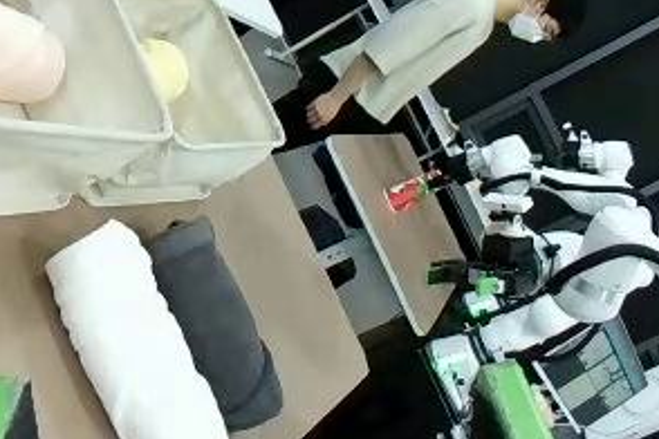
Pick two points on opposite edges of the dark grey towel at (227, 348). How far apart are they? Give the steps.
Real span ≈ 20.4 cm
Opposite edges: (170, 226), (261, 421)
Span in the image = √((261 − 170)² + (421 − 226)²) = 215 px
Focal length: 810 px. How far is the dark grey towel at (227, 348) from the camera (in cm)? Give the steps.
Distance = focal length × real span / span in the image = 810 × 20.4 / 215 = 76.9 cm
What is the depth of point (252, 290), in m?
1.001
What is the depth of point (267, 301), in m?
1.023
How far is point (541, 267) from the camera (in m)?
1.139
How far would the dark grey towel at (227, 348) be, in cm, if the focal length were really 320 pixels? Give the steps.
Distance = focal length × real span / span in the image = 320 × 20.4 / 215 = 30.4 cm
